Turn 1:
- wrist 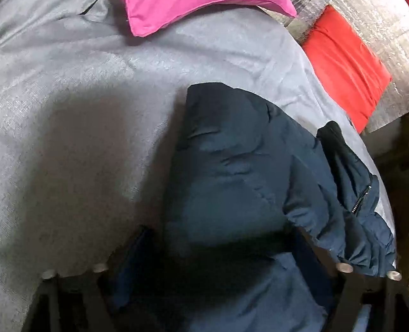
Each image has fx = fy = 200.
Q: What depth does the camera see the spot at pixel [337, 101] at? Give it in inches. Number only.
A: 19.0
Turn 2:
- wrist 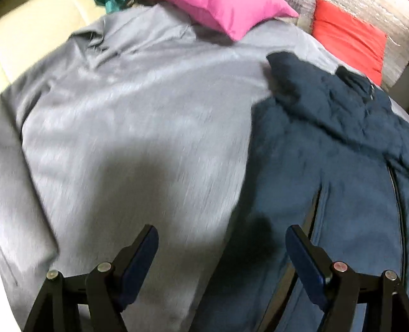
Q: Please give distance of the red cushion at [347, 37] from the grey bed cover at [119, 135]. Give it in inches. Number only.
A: 36.3
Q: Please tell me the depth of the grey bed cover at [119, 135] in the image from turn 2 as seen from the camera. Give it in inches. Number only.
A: 7.5
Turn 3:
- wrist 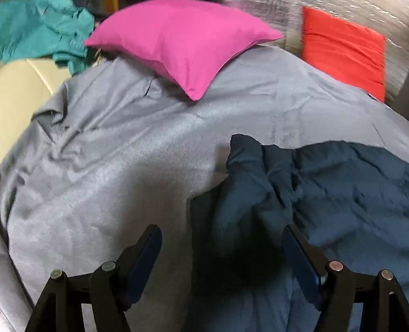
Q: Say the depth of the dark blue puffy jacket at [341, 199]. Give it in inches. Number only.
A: 5.9
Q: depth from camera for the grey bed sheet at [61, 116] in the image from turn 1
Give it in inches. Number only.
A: 4.4
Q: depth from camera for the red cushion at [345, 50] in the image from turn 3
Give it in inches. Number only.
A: 19.6
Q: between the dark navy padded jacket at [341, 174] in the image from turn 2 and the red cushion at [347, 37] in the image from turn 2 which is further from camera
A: red cushion
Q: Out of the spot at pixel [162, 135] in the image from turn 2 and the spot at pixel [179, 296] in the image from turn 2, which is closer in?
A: spot at pixel [179, 296] in the image from turn 2
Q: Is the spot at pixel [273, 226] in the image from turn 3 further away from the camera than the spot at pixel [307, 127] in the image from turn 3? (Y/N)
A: N
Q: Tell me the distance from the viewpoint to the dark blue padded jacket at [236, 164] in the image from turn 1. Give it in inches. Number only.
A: 4.6
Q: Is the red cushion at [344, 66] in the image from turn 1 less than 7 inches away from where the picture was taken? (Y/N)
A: N
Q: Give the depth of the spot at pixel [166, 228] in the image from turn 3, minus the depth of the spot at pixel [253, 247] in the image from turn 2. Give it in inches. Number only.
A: 3.1
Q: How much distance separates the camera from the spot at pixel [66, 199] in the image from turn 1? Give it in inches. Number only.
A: 3.7
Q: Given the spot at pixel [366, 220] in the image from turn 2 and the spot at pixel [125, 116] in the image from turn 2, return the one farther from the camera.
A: spot at pixel [125, 116] in the image from turn 2
